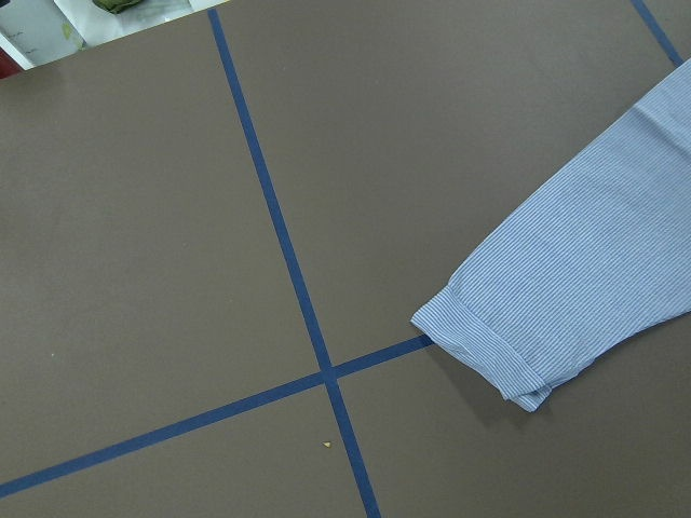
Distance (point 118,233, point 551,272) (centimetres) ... 38.3
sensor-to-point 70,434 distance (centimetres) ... 41.0
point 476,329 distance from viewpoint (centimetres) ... 40.6
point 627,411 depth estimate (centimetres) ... 38.5
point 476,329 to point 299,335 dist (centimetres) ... 14.5
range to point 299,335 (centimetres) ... 42.0
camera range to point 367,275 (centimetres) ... 43.1
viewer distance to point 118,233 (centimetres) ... 45.9
